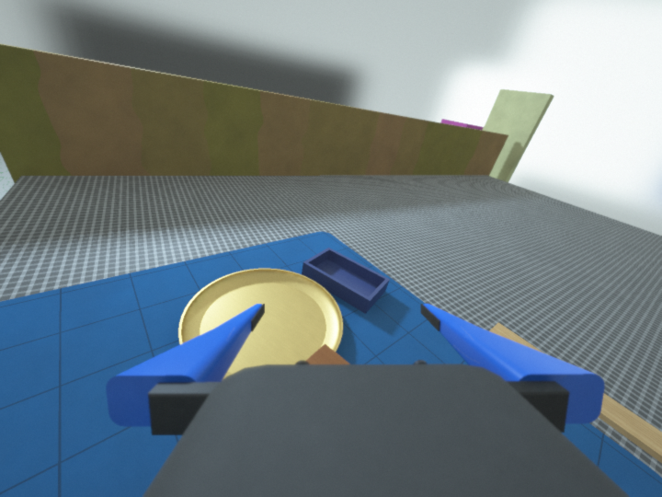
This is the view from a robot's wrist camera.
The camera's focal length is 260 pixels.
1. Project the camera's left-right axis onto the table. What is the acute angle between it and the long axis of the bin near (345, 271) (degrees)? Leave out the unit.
35
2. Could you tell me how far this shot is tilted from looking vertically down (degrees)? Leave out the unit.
60
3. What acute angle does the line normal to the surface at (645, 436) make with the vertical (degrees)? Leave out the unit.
0
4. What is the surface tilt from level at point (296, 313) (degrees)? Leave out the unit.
0
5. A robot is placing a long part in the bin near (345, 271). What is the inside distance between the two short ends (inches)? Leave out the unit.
3.5
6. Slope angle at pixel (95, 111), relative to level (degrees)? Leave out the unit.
90
